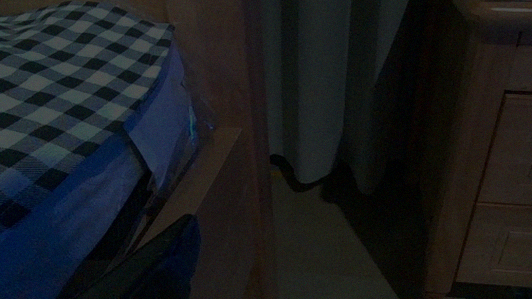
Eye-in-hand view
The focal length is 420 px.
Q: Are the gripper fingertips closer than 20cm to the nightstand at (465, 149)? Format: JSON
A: {"result": false}
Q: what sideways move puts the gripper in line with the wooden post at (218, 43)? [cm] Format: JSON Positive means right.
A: {"right_cm": -9.5}
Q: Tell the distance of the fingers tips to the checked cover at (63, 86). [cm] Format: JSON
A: {"result_cm": 22.1}
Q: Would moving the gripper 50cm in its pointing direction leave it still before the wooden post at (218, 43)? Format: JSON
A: {"result": false}
